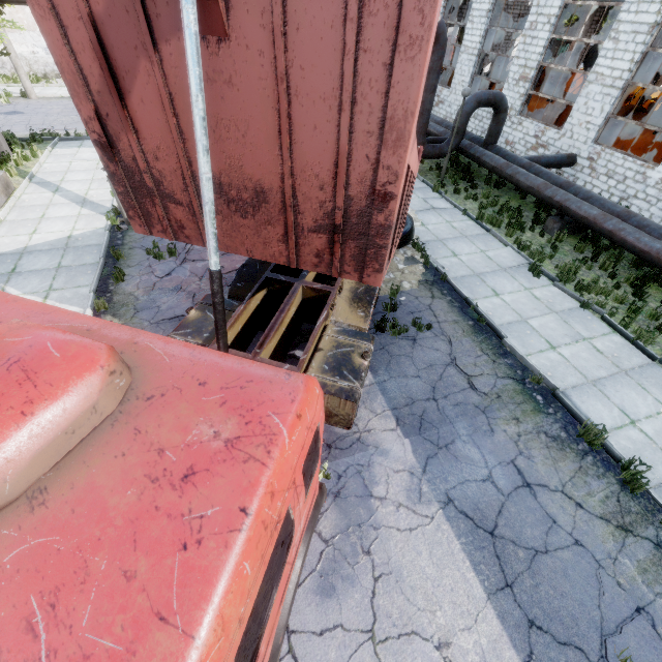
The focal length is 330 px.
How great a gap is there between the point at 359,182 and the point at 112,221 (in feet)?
34.2

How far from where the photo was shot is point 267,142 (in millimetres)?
2820

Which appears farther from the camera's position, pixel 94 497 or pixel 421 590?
pixel 421 590

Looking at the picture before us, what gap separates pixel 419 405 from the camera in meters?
6.35

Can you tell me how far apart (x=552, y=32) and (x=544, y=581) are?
20.6m

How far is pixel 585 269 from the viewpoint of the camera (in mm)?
10156

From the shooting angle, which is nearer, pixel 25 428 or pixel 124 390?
pixel 25 428

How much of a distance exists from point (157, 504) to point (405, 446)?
4921mm

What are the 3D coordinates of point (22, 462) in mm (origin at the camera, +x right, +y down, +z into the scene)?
(-1334, 570, 1430)

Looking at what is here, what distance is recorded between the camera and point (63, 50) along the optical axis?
272cm

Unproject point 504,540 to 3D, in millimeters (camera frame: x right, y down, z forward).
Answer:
(2523, 3050, 4820)

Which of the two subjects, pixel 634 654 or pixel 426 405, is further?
pixel 426 405

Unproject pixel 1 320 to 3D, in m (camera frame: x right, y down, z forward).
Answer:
(-2.18, -0.07, 2.19)

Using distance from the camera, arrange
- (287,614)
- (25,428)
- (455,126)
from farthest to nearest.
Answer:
(455,126) → (287,614) → (25,428)

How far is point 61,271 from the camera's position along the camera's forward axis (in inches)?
337

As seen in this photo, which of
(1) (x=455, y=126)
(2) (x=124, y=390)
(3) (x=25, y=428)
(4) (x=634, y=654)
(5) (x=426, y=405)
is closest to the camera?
(3) (x=25, y=428)

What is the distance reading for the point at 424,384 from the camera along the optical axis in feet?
22.1

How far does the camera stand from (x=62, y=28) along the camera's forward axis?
104 inches

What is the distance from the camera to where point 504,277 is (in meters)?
9.61

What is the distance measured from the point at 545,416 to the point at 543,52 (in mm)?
17751

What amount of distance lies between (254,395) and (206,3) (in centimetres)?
261

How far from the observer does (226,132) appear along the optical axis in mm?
2865

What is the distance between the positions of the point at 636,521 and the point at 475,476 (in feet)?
7.98
